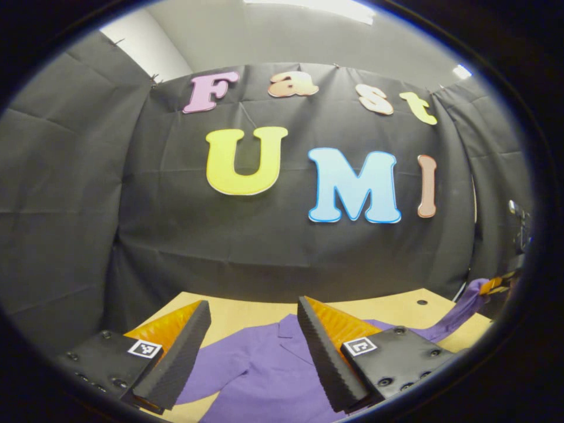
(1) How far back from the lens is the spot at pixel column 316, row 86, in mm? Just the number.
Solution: 792
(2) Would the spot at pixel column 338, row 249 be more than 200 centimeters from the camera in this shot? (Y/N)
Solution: N
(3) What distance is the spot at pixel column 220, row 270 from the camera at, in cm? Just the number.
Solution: 69.0
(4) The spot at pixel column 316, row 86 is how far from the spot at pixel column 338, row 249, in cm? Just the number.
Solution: 93.6
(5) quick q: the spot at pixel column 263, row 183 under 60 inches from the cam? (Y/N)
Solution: Y
